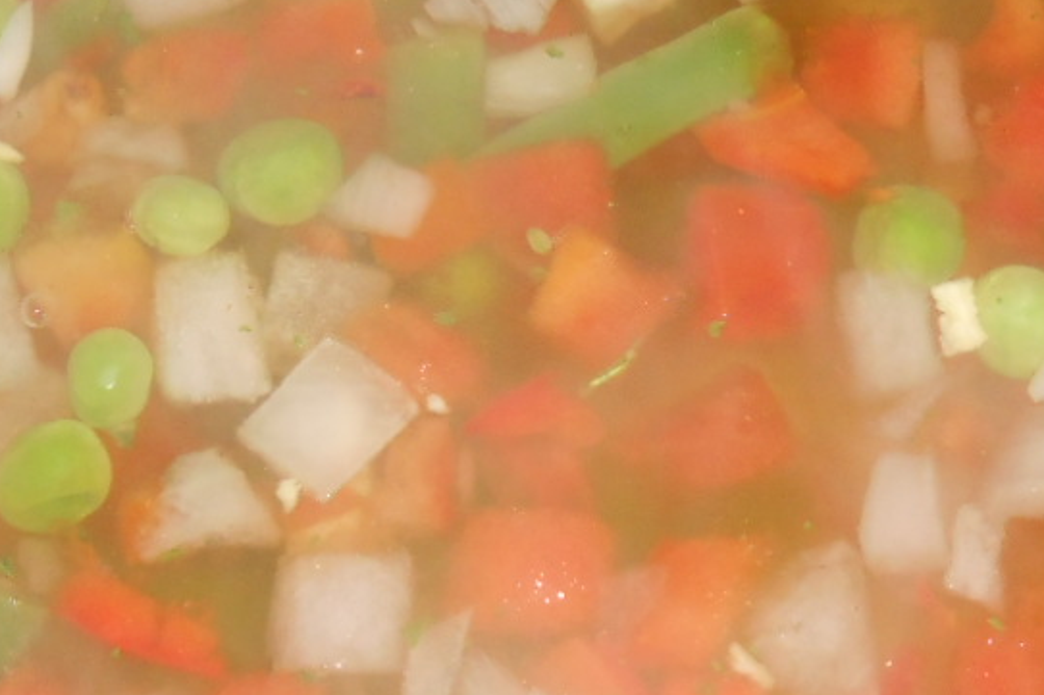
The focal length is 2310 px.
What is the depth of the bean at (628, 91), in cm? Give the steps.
Endpoints: (500, 152), (766, 14)
Actual span ≈ 2.8 cm
Span in the image = √((766 - 500)² + (152 - 14)²) = 300 px
Depth = focal length × actual span / span in the image = 2310 × 2.8 / 300 = 21.6 cm
